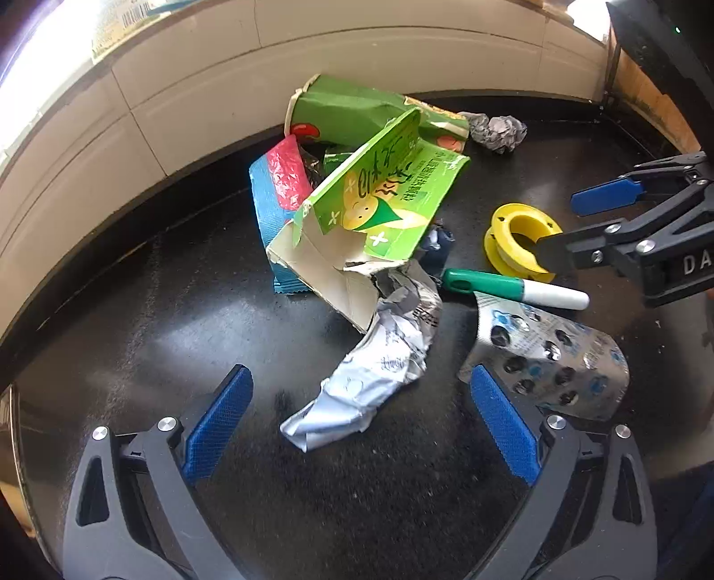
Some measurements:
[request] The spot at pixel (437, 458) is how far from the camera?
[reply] about 4.2in
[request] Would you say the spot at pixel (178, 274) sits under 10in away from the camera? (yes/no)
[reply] yes
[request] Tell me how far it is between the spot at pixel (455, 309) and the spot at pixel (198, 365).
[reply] about 6.0in
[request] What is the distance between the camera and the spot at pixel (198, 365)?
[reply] about 5.4in
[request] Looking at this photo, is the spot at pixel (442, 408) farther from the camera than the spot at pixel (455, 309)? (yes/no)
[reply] no
